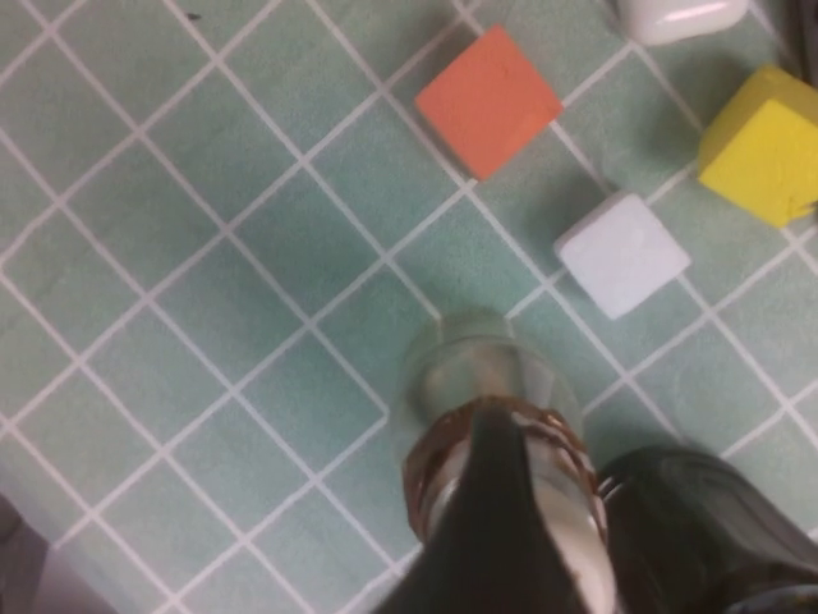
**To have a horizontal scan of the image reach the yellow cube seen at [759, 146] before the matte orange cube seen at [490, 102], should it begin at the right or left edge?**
Right

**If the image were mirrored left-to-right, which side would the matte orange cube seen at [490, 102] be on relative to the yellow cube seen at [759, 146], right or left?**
Right

